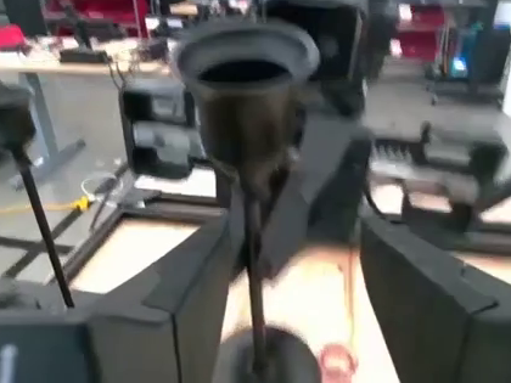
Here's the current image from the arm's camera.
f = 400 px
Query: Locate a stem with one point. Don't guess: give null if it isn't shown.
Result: <253, 264>
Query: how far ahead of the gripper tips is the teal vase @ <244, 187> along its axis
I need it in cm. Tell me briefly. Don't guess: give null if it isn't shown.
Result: null
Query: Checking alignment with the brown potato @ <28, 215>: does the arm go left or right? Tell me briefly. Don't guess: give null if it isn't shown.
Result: null
